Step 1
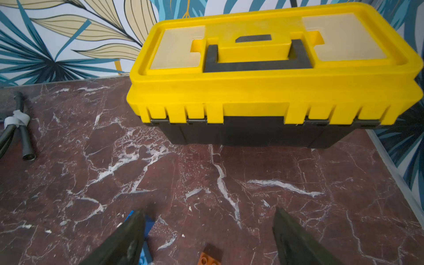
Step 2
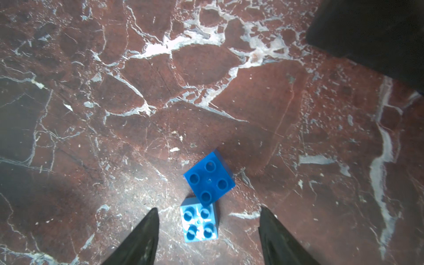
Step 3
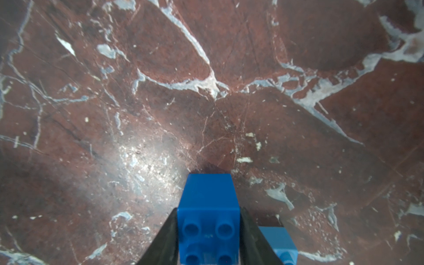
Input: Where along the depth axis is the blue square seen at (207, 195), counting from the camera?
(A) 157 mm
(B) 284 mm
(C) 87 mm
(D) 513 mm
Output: (C) 87 mm
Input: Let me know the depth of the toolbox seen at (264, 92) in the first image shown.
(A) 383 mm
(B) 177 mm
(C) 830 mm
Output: (B) 177 mm
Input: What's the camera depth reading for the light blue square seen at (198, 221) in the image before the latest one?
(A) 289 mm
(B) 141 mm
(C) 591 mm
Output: (B) 141 mm
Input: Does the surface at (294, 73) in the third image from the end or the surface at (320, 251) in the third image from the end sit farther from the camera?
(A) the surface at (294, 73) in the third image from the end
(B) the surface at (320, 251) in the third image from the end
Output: (A) the surface at (294, 73) in the third image from the end
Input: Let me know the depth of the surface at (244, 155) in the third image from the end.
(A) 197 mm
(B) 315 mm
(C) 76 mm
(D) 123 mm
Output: (B) 315 mm
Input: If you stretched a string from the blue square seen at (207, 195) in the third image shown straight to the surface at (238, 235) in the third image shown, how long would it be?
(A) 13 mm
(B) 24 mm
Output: (B) 24 mm
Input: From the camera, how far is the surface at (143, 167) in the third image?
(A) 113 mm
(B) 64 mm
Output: (A) 113 mm
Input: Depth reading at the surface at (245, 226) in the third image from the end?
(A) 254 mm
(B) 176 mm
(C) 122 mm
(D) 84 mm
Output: (A) 254 mm
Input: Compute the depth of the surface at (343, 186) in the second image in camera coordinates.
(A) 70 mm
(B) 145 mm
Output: (B) 145 mm
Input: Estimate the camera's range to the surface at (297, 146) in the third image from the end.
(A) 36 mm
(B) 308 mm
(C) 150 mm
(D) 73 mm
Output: (B) 308 mm
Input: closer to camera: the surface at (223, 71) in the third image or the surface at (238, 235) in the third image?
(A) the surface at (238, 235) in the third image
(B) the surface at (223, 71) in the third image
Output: (A) the surface at (238, 235) in the third image
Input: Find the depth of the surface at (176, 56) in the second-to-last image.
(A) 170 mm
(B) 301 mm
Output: (A) 170 mm
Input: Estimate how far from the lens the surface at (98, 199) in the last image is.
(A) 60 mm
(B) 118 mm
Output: (B) 118 mm
